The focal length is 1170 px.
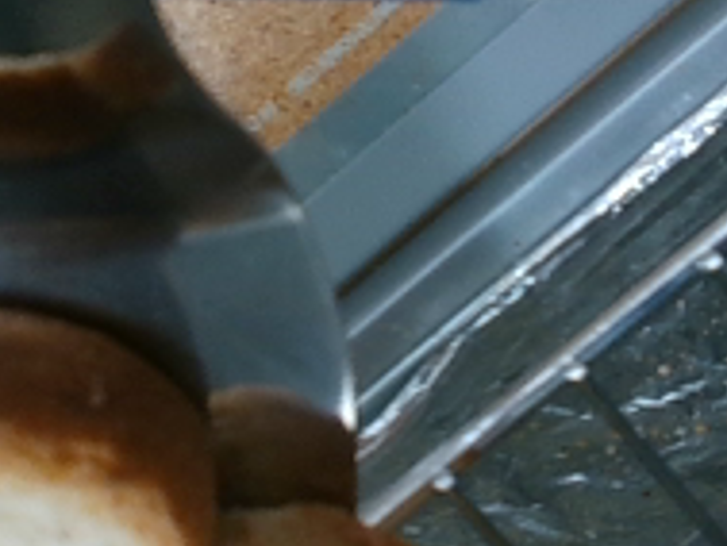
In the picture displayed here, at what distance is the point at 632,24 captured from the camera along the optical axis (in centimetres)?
17.9

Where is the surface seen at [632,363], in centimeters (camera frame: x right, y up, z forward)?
(4.4, -1.5, 19.7)

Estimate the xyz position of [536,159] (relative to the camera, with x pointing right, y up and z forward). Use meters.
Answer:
(0.026, 0.017, 0.175)

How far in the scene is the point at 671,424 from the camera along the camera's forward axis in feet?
0.662

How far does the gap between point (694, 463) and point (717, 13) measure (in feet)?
0.253

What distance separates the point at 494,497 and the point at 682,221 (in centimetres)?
5.6

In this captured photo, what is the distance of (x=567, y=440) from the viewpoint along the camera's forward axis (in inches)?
7.82

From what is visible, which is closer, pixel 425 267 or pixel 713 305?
pixel 425 267

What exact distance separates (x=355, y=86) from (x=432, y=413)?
2.01 inches

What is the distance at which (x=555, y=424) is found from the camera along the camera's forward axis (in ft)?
0.647

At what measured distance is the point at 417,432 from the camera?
17.4 centimetres

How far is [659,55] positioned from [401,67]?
38 millimetres

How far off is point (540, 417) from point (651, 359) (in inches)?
0.82

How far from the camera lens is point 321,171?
181 millimetres

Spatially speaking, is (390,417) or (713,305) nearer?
(390,417)

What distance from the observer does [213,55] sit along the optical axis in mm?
240

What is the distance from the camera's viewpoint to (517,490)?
19.9 cm

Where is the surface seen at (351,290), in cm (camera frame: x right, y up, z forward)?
(-0.2, -0.3, 18.1)

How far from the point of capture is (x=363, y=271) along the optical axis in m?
0.182

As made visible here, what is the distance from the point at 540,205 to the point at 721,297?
0.143 ft
